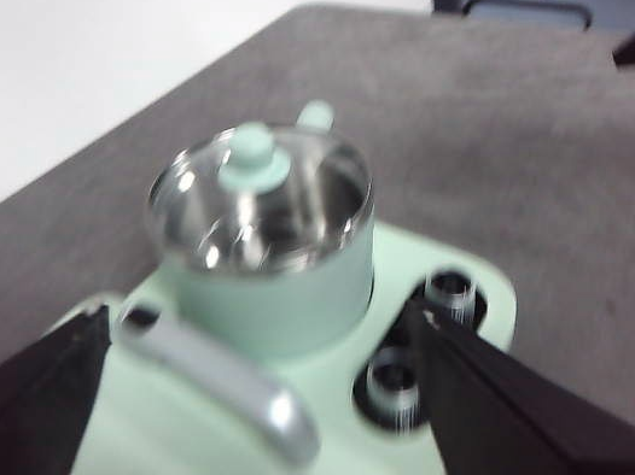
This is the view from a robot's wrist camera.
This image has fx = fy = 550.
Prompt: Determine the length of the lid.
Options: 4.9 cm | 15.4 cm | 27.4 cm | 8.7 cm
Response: 15.4 cm

